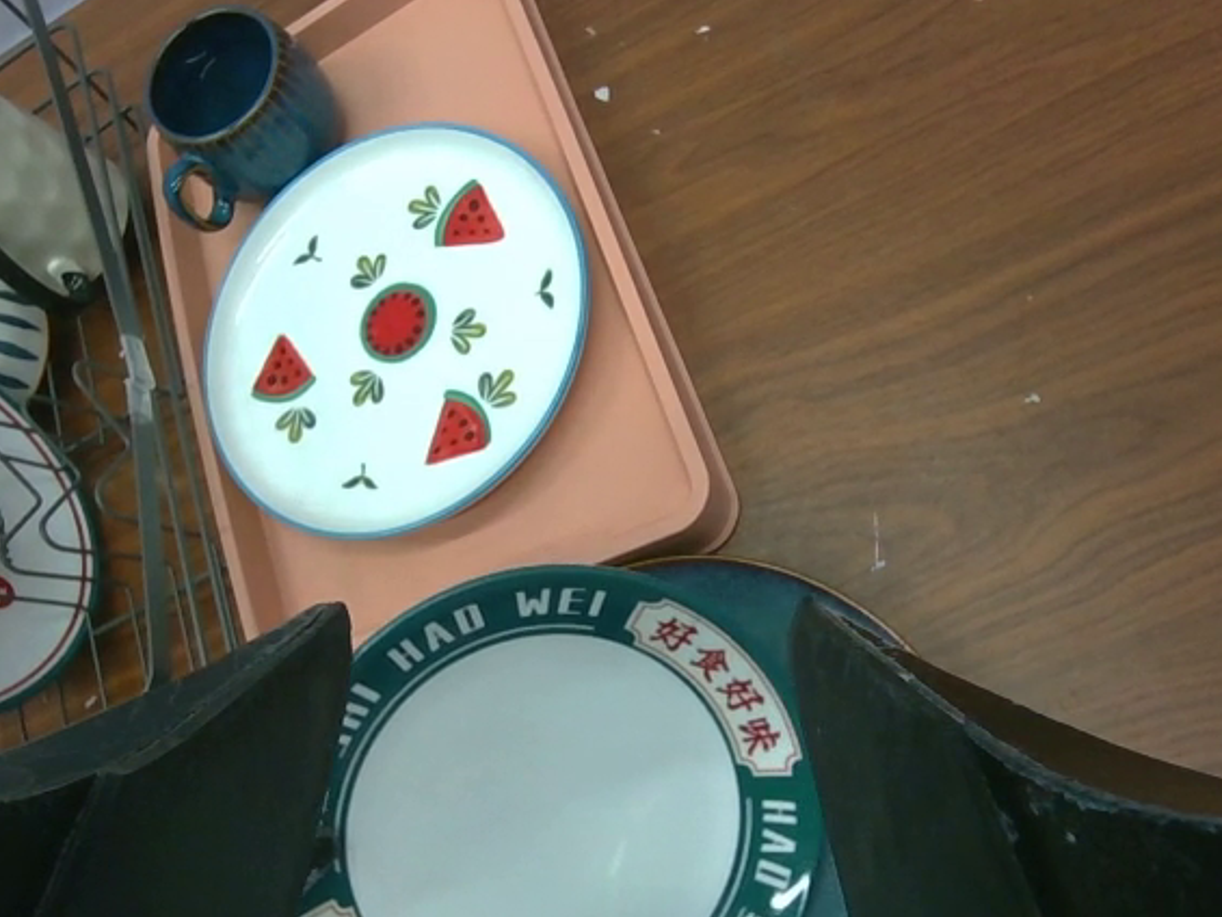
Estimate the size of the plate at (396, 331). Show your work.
True size ≈ 20.2 cm
Opposite edges: (300, 526), (493, 139)
Size in pixels = √((493 − 300)² + (526 − 139)²) = 432 px
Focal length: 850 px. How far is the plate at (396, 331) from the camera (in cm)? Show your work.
Depth = focal length × true size ÷ size in pixels = 850 × 20.2 ÷ 432 = 39.7 cm
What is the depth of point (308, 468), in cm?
40.8
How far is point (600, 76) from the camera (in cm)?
42.7
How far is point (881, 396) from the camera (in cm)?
35.4
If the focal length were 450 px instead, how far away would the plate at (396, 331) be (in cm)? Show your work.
Depth = focal length × true size ÷ size in pixels = 450 × 20.2 ÷ 432 = 21.0 cm
